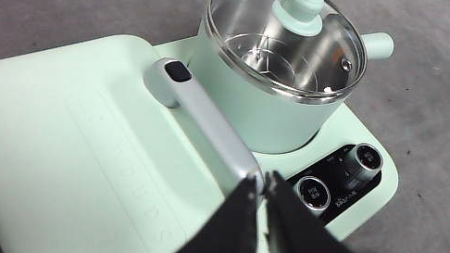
Which side of the knob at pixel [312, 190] would you tap to send it away from the middle of the picture, left or right?
left

If this photo were flipped left-to-right, on which side would the knob appear, right or left?
left

Rotating the picture 90 degrees counterclockwise, which would sit farther left, the knob or the lid?
the lid

Plotting raw top-origin pixel (x, y) centers on a standard y-up chart, which point sits nearer the chart's bottom, the lid or the knob?
the lid

